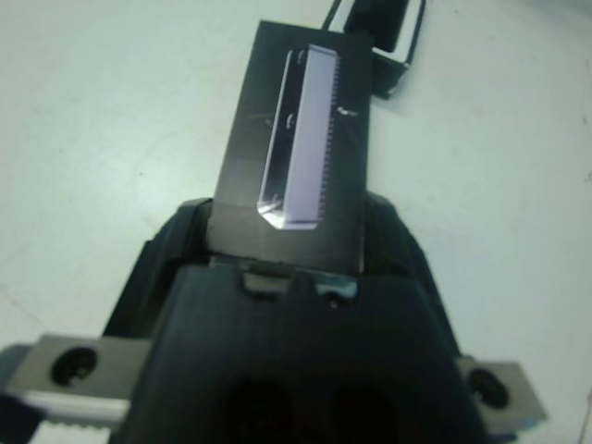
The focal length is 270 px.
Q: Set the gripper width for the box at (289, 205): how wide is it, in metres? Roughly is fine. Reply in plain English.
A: The span of the box at (289, 205) from edge to edge is 0.05 metres.
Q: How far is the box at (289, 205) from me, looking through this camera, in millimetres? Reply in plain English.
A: Seen from the camera, the box at (289, 205) lies at a depth of 95 millimetres.
